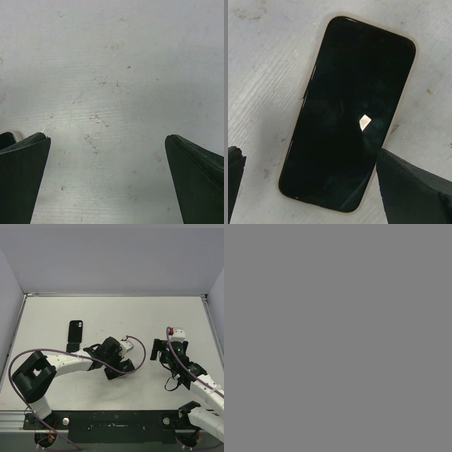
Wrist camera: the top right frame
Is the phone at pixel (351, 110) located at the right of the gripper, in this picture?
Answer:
yes
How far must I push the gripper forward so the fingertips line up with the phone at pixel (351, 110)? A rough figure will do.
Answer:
4cm
